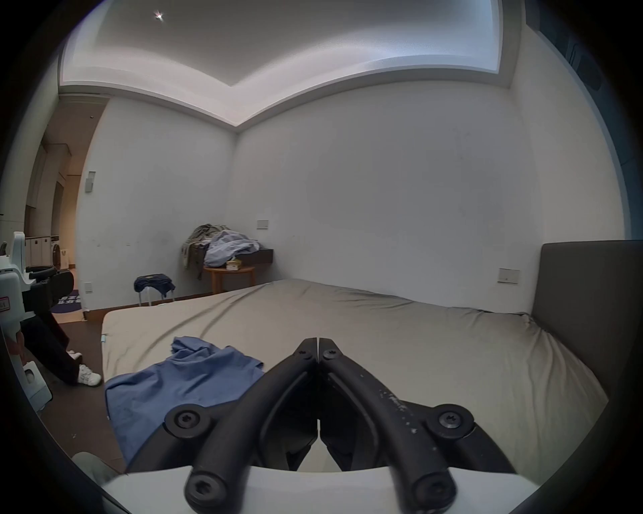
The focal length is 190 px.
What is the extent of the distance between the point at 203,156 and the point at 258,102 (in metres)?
0.969

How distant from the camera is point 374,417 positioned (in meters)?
0.047

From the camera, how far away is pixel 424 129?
3.524 feet

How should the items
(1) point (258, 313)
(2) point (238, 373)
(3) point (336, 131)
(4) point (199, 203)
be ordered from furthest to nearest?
(4) point (199, 203) > (3) point (336, 131) > (1) point (258, 313) > (2) point (238, 373)

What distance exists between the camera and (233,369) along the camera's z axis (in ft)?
1.416

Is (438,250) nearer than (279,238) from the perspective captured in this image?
Yes

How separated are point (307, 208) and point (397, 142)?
3.060ft

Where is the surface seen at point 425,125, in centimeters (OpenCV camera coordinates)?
(78.2, -99.4, 106.6)

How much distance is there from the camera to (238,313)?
82.9cm

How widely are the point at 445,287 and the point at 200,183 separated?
265.4cm

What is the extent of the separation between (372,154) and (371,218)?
518 mm

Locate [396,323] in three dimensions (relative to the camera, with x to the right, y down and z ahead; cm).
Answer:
(36.3, 31.9, 84.6)

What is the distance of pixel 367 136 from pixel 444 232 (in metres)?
0.956

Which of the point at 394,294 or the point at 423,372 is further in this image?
the point at 394,294

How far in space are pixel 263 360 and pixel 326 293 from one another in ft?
2.661

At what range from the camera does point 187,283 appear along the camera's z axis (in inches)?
73.15

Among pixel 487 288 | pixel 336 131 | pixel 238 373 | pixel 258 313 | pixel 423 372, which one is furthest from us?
pixel 336 131

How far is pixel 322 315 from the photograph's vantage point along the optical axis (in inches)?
35.77

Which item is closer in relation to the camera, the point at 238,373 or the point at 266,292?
the point at 238,373

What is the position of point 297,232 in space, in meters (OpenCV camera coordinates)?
(-0.221, -0.230, 1.686)

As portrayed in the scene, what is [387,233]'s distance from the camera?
1.288 meters

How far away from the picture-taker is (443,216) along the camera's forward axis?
1.081 m

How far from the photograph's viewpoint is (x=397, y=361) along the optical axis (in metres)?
0.530
